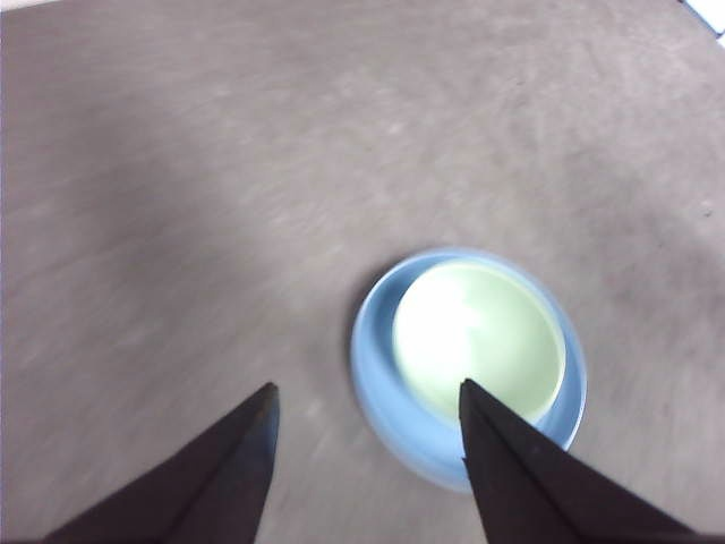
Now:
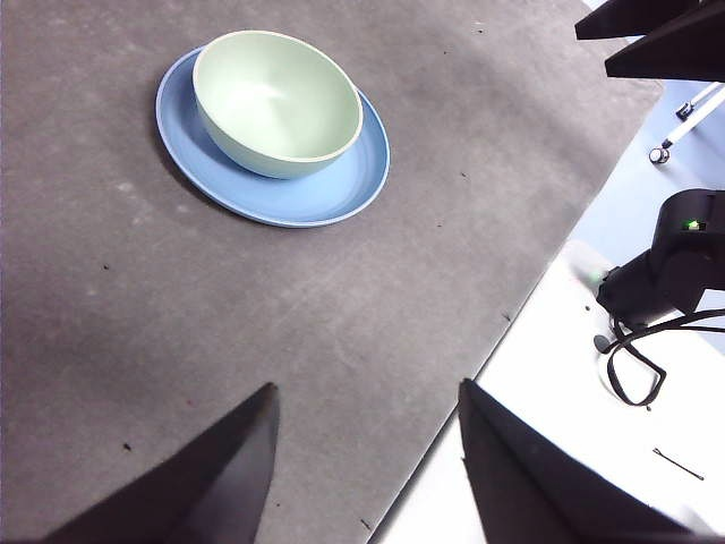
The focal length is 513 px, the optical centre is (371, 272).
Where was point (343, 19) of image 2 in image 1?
[550, 205]
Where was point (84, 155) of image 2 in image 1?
[281, 373]
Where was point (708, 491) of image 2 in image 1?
out of view
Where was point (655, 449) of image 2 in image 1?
out of view
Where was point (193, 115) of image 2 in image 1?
[384, 331]
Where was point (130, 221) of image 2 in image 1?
[310, 455]
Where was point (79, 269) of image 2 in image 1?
hidden
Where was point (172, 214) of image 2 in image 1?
[349, 447]
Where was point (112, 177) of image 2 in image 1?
[303, 399]
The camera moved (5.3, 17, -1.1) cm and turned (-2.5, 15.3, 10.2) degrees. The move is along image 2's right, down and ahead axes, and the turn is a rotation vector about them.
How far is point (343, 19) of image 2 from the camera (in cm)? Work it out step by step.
Match in image 1: (550, 205)
Lens distortion: small
Without the rotation = (550, 205) rotated by (2.5, -15.3, -10.2) degrees = (392, 169)
Parallax in y = 169 − 19 = 150 px
Pixels from centre = 169 − 272 = -103 px
Depth = (focal length × move down − pixels from centre × move ahead) ÷ parallax = (513 × 17 − (-103) × (-1.1)) ÷ 150 = (8721 − 113.3) ÷ 150 = 8607.7 ÷ 150 = 57.4 cm
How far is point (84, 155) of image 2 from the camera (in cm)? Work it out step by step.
Match in image 1: (281, 373)
Lens distortion: small
Without the rotation = (281, 373) rotated by (2.5, -15.3, -10.2) degrees = (151, 385)
Parallax in y = 385 − 155 = 230 px
Pixels from centre = 385 − 272 = 113 px
Depth = (focal length × move down − pixels from centre × move ahead) ÷ parallax = (513 × 17 − 113 × (-1.1)) ÷ 230 = (8721 − (-124.3)) ÷ 230 = 8845.3 ÷ 230 = 38.5 cm
